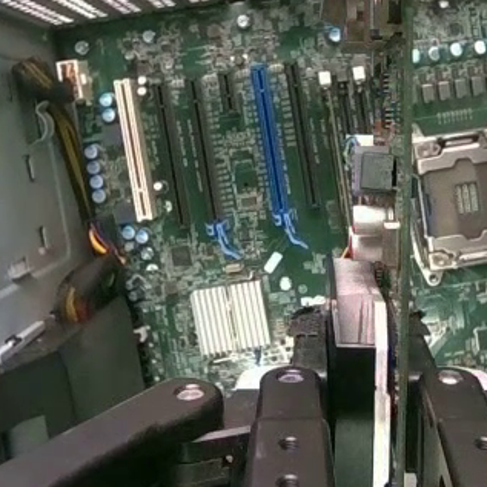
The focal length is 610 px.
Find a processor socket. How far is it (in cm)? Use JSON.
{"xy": [475, 221], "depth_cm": 37.8}
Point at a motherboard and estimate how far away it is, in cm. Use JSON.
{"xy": [254, 145], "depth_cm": 37.5}
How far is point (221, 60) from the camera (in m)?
0.373
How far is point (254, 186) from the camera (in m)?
0.376
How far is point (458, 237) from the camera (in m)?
0.378
